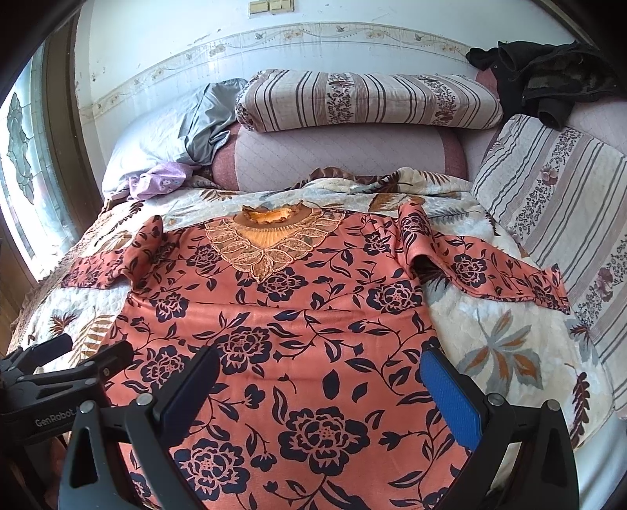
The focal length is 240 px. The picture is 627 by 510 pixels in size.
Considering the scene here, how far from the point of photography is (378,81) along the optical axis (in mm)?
465

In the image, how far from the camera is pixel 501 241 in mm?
409

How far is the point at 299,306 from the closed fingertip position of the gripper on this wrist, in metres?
0.19

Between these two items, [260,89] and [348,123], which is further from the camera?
[348,123]

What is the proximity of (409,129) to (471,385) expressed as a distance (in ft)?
2.33

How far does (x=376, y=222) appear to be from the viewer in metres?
0.46

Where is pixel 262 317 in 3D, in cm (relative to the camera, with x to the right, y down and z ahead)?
(-6.9, 5.2, 29.3)

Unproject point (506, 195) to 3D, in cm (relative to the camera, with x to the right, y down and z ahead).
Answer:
(46.5, -19.7, 44.0)

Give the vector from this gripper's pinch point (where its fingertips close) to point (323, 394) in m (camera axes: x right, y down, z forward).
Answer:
(0.005, 0.082, 0.092)

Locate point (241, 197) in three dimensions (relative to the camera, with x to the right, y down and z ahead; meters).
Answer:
(-0.209, -0.213, 0.614)

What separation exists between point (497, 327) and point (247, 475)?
351 mm

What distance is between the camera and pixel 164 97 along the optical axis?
64.8cm

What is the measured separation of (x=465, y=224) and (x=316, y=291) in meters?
0.39

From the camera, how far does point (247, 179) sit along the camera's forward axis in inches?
25.51

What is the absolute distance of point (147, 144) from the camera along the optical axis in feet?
2.03

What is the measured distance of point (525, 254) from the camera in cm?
38.1

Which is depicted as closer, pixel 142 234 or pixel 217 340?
pixel 217 340

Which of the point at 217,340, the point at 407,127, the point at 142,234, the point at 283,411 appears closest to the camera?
the point at 283,411

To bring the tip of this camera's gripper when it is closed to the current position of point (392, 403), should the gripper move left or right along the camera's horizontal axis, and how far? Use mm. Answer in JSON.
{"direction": "right", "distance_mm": 72}

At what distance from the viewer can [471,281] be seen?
33.2 cm

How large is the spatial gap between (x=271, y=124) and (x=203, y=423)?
0.65 m

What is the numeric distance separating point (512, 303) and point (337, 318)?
287 mm

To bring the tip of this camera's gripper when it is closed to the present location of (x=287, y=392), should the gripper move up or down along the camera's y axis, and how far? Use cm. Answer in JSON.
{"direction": "down", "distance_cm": 8.1}

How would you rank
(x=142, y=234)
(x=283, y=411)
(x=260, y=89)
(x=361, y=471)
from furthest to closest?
1. (x=260, y=89)
2. (x=142, y=234)
3. (x=283, y=411)
4. (x=361, y=471)

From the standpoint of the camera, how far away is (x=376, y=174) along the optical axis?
2.027 ft

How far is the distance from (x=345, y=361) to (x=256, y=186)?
1.887 feet

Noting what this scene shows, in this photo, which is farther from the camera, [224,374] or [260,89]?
[260,89]
